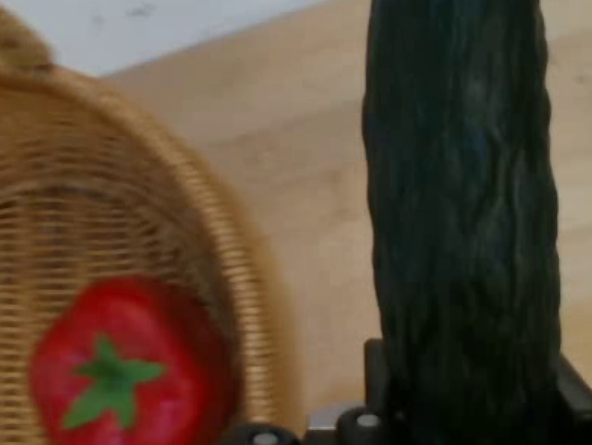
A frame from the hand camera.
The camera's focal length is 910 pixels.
(1) What's the distance from my viewpoint to pixel (532, 67) in centimetres? Roughly is fine.
Solution: Somewhere near 14 centimeters.
(2) Checking: how far is the red tomato at (128, 382) from my camera right now in centimetres? Roughly is fine.
Solution: 34 centimeters or so.
(3) Between pixel (259, 300) and the cucumber at (461, 175), which is at greater depth?
Solution: Pixel (259, 300), by depth.
(4) What's the z-distance of pixel (493, 12) from the camera in centimetres? Roughly is fine.
Solution: The depth is 13 centimeters.
(5) Can you tell me which is farther away, pixel (472, 193) or pixel (192, 41)?
Solution: Looks like pixel (192, 41).
(6) Report the depth value at pixel (484, 184). [centimetres] Roughly is fine.
Solution: Pixel (484, 184) sits about 14 centimeters away.
(7) I want to know how far pixel (460, 97) is from the camera. [centimetres] Roughly is fine.
Solution: The depth is 13 centimeters.
(8) Estimate how far the cucumber at (461, 175) lies from pixel (259, 300) in the physical scene. [centimetres] Roughly is fine.
Solution: It comes to 18 centimeters.
